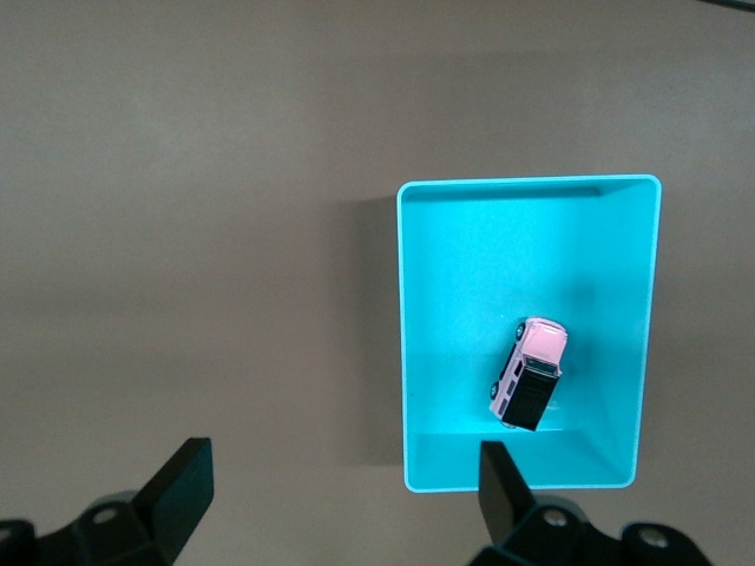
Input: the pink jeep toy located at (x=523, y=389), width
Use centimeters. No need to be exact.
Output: Just about 6 cm.
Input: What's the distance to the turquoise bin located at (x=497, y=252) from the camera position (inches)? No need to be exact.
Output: Depth: 21 in.
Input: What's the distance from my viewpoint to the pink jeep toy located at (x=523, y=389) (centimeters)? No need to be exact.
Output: It's roughly 51 cm from the lens.
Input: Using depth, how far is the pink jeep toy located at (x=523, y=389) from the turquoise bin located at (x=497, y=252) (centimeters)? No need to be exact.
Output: approx 16 cm
